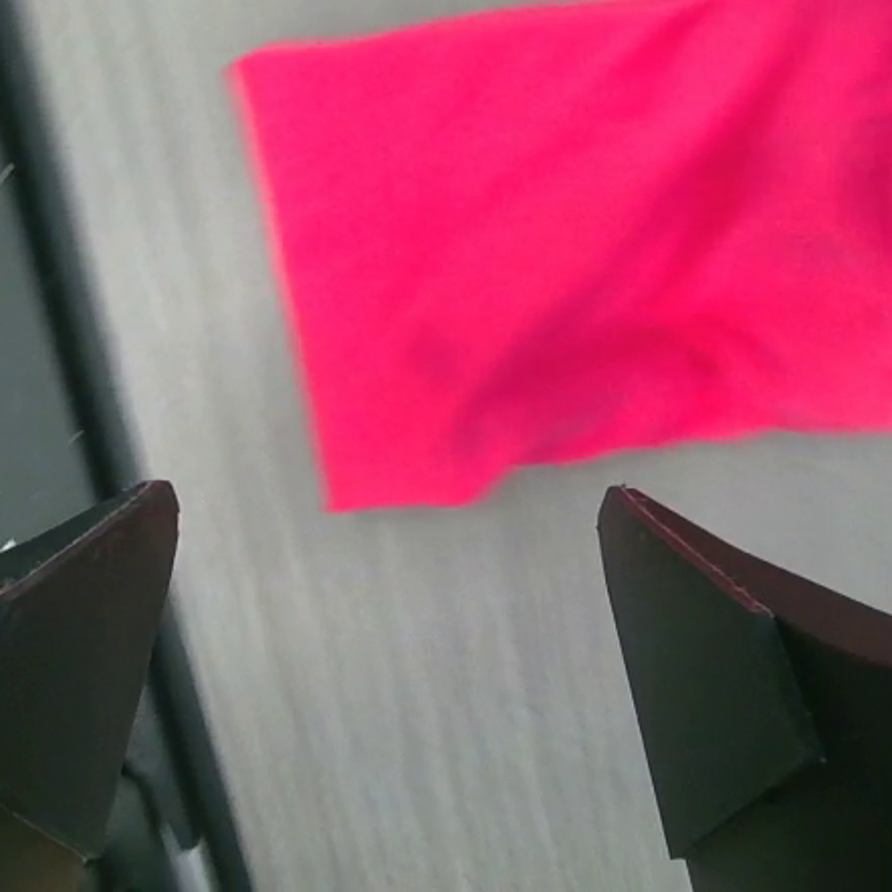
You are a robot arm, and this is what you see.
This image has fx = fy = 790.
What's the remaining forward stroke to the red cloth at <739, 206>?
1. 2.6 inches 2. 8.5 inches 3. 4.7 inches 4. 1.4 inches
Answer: 3
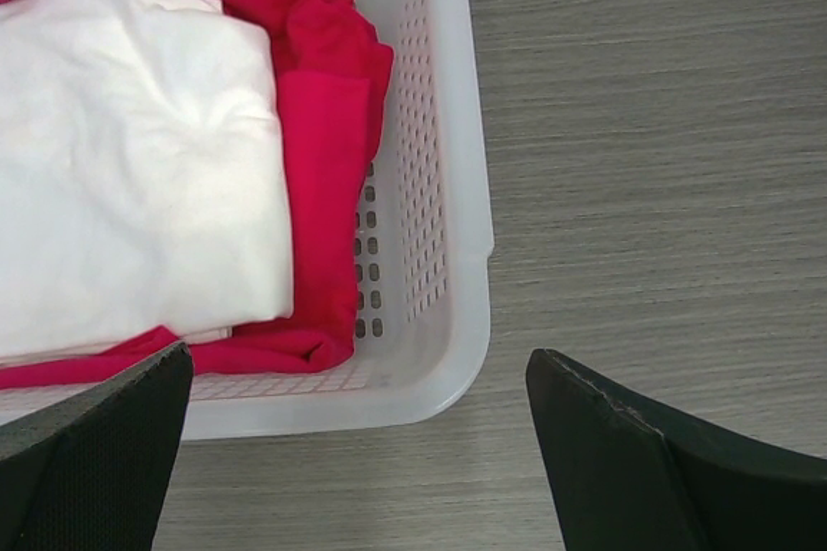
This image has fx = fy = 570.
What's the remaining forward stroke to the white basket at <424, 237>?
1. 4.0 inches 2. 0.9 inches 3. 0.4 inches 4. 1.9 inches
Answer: 1
